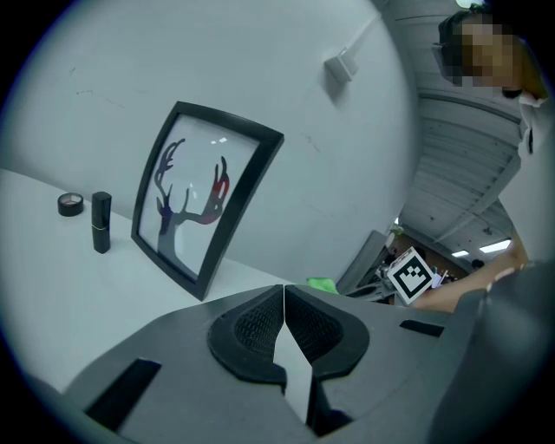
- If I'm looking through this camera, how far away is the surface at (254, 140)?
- 10.5 cm.
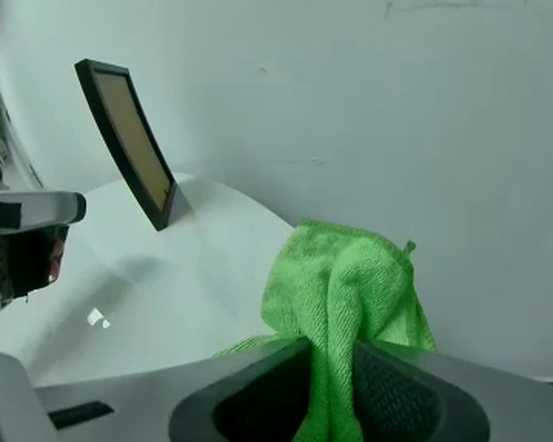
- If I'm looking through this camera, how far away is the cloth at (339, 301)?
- 10.6 cm.
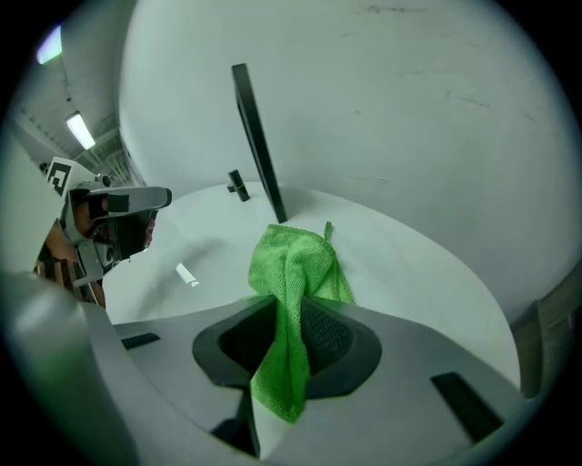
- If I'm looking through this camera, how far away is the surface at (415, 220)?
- 24.0 cm.
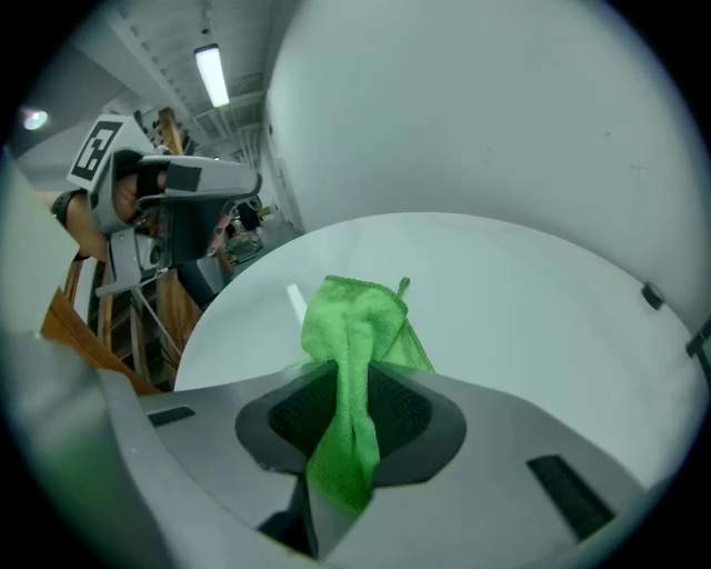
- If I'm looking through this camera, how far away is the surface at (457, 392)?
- 6.0 cm.
